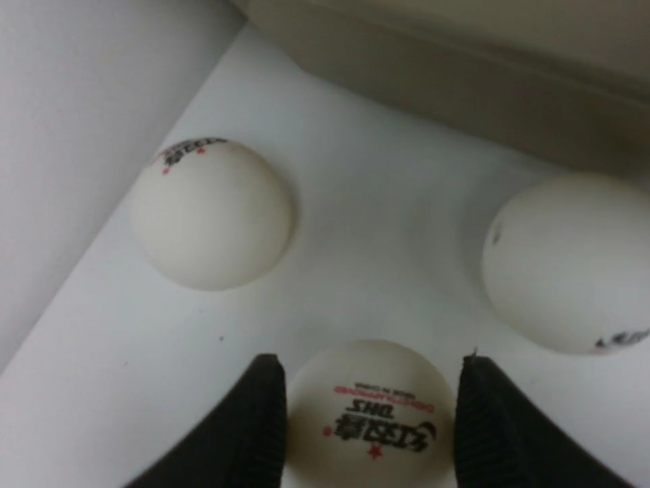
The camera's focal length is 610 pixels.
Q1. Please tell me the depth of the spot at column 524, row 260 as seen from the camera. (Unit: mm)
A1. About 121mm

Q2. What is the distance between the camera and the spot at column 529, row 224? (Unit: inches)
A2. About 4.8in

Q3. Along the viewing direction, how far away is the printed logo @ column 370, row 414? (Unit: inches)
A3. About 4.2in

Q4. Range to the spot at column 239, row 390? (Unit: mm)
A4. About 102mm

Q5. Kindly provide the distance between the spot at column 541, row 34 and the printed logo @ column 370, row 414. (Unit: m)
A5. About 0.067m

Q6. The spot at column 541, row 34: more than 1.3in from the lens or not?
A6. Yes

